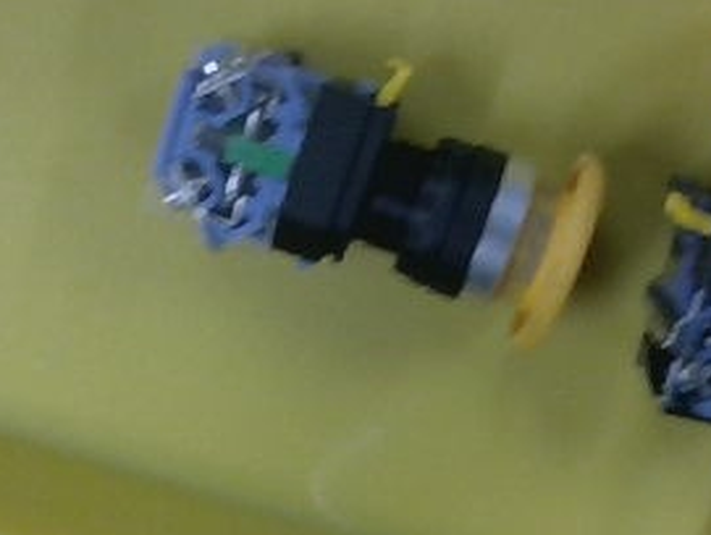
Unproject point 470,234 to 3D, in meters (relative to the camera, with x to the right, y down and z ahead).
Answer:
(0.020, -0.006, 0.213)

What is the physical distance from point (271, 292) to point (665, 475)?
9.4 cm

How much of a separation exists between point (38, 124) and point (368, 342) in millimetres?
81

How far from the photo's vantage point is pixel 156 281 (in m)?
0.26

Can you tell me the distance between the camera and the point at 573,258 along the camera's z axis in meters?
0.22

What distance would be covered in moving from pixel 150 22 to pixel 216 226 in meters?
0.05

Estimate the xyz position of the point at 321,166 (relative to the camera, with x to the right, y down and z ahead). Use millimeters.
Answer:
(-6, -17, 213)

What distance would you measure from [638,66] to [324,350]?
8.6 cm

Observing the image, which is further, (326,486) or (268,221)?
(326,486)

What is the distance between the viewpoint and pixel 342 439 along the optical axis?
263mm

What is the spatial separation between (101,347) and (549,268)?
0.10 m

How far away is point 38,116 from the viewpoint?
251mm

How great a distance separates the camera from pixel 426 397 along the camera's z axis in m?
0.26

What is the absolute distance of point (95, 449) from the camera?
0.831 ft

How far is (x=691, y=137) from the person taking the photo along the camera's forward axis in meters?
0.25

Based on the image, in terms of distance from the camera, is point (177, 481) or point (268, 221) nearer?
point (268, 221)

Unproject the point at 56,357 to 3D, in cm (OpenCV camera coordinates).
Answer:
(-6.4, 1.9, 26.0)

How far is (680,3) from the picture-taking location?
242 millimetres

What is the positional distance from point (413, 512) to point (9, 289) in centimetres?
9.8

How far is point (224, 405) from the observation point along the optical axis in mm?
263
